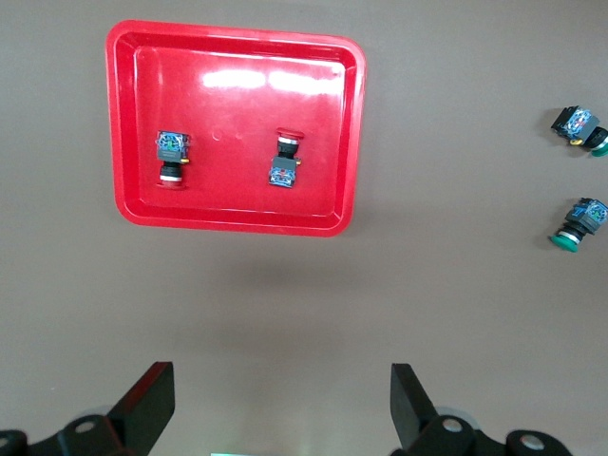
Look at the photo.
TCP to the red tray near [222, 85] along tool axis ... 35.5 centimeters
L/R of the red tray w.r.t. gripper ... left
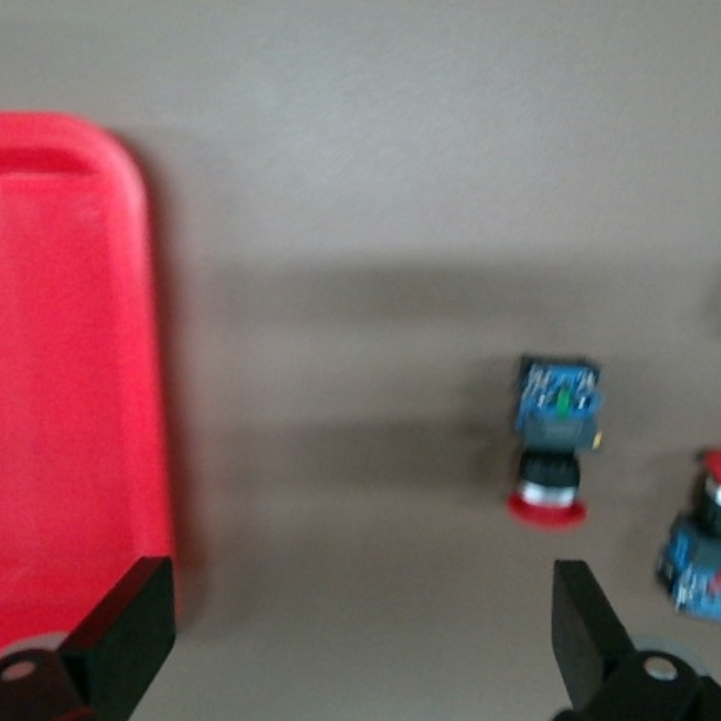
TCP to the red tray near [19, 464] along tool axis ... 15.2 centimeters
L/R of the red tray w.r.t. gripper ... left
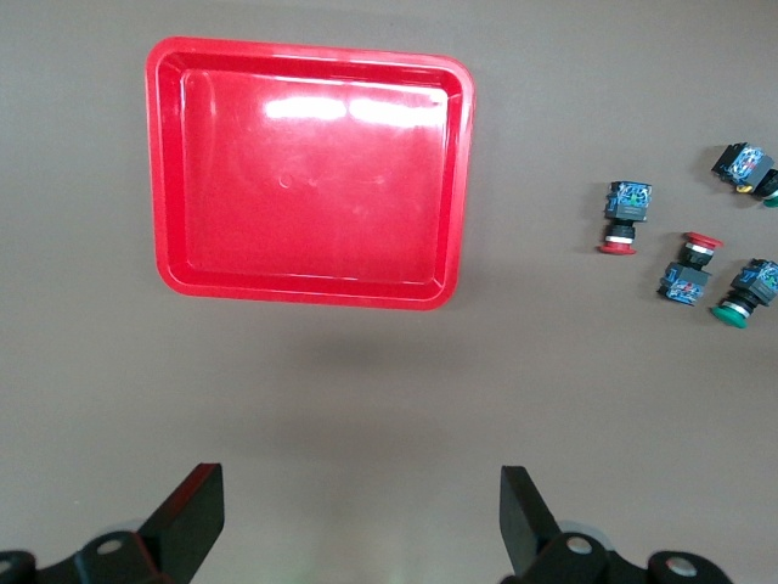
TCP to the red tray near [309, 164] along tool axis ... 36.7 centimeters
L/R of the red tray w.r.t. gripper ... left
